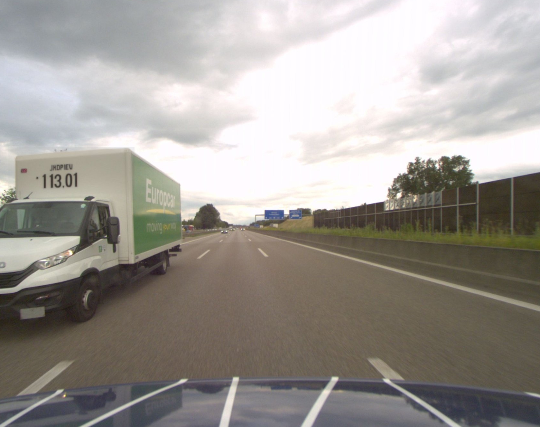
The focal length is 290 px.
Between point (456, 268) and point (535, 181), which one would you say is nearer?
point (456, 268)

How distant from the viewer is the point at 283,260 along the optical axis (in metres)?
14.1

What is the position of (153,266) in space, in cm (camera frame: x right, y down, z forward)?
(-394, 175, 917)

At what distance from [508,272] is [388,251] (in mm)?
5036

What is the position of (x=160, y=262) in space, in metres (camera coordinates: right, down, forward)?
(-3.61, 1.58, 8.99)

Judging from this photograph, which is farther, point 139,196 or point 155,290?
point 155,290

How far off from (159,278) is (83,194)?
4.30 m

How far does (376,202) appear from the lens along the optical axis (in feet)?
234

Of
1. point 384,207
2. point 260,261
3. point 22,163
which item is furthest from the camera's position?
point 384,207

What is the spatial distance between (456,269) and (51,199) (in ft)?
33.4

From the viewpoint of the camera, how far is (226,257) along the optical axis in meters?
15.9

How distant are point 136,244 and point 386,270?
8481 millimetres

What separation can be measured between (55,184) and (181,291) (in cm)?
389

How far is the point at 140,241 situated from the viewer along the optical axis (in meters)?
6.64

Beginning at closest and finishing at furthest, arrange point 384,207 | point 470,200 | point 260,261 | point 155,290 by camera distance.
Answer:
point 155,290 < point 260,261 < point 470,200 < point 384,207

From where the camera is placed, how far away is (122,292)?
624 centimetres

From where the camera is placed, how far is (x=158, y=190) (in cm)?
854

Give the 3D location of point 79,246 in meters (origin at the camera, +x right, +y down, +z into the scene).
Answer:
(-3.27, 0.56, 4.59)

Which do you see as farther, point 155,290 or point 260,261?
point 260,261

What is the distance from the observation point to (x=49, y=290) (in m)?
3.91

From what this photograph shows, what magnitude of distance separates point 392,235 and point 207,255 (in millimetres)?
10200

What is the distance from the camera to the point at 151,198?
7.69 metres

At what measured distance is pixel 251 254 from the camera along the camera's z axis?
1752cm
